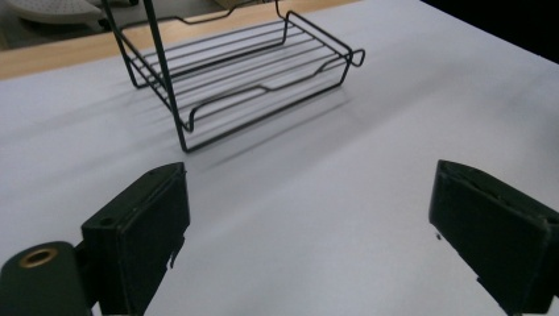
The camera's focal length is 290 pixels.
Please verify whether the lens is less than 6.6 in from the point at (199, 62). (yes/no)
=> no
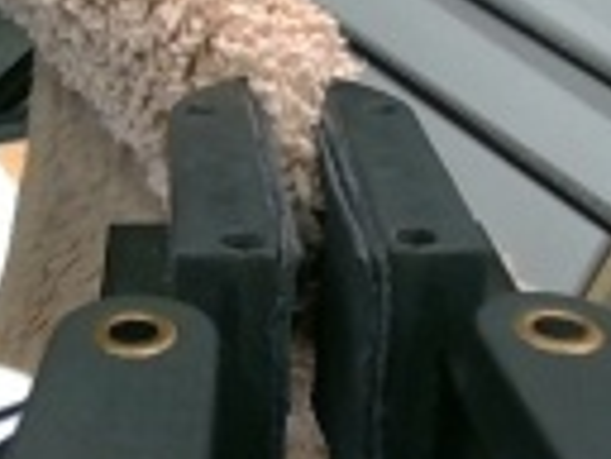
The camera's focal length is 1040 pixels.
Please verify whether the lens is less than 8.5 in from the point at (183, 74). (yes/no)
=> yes
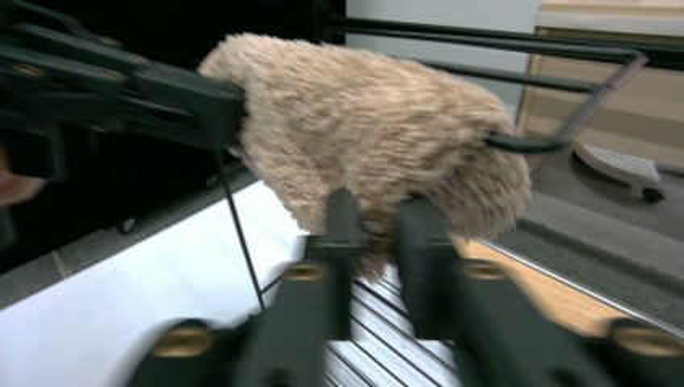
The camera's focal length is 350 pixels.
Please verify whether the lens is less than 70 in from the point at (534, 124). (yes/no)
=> yes
